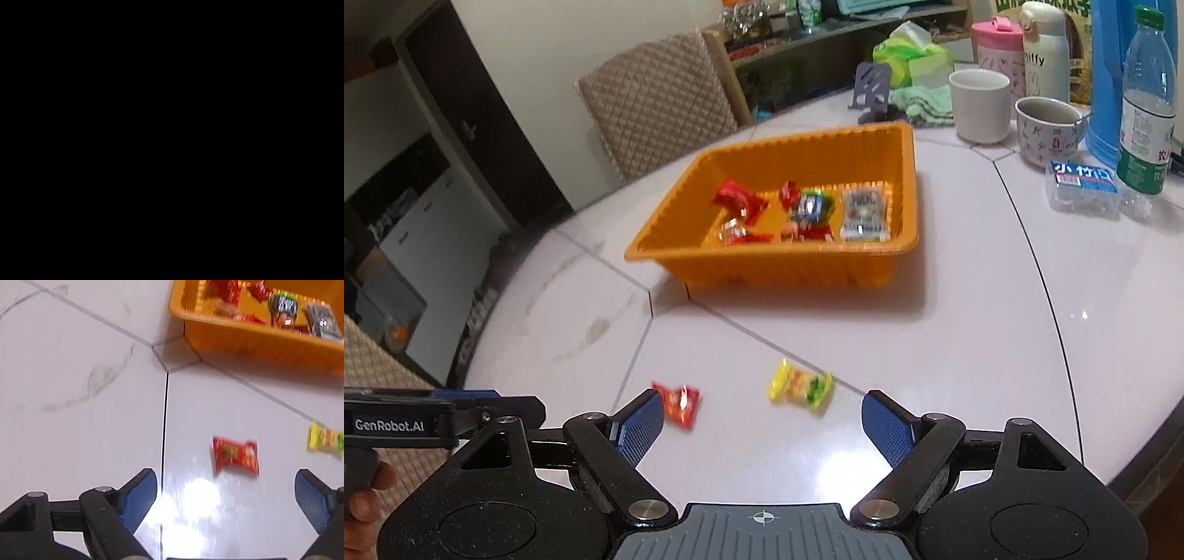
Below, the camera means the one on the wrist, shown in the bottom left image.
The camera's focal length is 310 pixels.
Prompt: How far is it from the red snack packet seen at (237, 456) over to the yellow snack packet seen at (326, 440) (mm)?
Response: about 106 millimeters

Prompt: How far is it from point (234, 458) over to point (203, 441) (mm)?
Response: about 41 millimeters

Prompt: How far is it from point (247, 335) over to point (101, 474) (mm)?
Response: about 212 millimeters

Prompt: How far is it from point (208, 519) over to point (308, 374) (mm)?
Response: about 227 millimeters

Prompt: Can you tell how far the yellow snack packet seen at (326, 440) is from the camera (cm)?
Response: about 30.3 centimeters

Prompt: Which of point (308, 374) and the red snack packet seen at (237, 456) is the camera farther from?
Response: point (308, 374)

